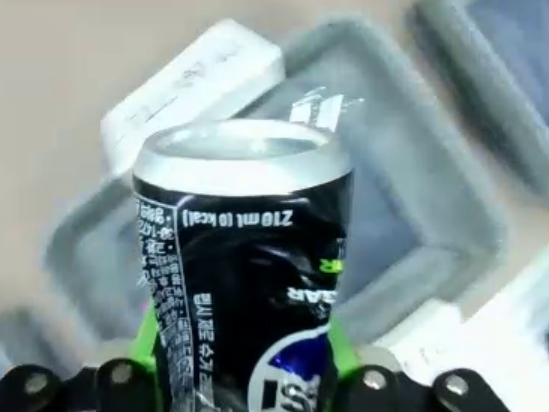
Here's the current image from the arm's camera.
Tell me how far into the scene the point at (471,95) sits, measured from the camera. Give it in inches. Its depth is about 17.1 in.
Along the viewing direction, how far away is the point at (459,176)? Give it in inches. The point at (459,176) sits about 15.1 in away.
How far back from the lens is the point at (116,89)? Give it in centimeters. Its depth is about 45.0 cm.
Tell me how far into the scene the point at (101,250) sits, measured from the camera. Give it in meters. Depth: 0.417 m.
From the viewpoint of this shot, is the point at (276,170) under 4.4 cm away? No.
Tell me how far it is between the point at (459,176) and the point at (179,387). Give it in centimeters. It comes to 31.4 cm.
